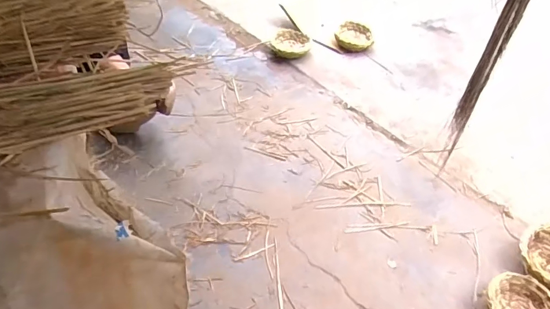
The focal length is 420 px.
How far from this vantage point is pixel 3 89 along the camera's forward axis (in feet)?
1.977

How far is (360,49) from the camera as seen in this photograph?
1.900 meters

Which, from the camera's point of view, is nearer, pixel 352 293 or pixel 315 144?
pixel 352 293

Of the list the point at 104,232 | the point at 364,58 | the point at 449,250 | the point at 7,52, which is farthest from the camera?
the point at 364,58

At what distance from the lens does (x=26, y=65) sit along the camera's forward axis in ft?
2.252

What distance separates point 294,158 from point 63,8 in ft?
2.750

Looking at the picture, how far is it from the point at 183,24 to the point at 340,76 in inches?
30.78

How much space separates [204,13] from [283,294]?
1536 mm

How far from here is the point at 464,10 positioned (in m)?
2.166

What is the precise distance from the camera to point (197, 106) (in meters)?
1.520

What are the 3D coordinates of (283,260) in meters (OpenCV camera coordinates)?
(0.023, 0.273, 1.077)

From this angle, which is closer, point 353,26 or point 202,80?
point 202,80

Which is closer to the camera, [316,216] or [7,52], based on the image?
[7,52]

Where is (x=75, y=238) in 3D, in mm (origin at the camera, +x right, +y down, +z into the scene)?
(-232, 97, 488)

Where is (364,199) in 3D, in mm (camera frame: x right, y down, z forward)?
(268, 134, 1257)

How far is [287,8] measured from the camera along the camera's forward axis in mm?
2048

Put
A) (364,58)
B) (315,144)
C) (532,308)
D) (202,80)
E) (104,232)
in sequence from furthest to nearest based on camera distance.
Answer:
(364,58), (202,80), (315,144), (532,308), (104,232)

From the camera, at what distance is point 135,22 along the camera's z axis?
1.833 m

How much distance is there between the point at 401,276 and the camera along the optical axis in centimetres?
107.7

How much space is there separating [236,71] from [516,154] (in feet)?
3.620

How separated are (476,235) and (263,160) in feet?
2.167

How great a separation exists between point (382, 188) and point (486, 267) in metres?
0.353

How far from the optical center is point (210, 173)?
4.175ft
